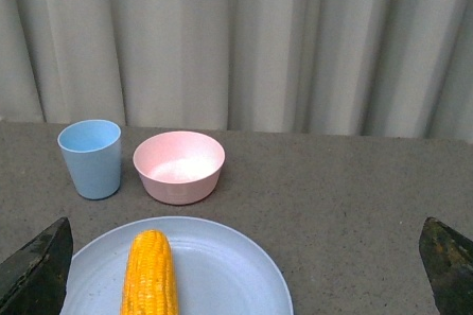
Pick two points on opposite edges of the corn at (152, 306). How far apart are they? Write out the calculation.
Physical size: about 4.7 cm
Endpoints: (121, 306), (177, 306)
Apparent size = 177 - 121 = 56 px
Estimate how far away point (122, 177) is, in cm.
58.4
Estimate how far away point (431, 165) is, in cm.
60.5
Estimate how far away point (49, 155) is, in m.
0.634
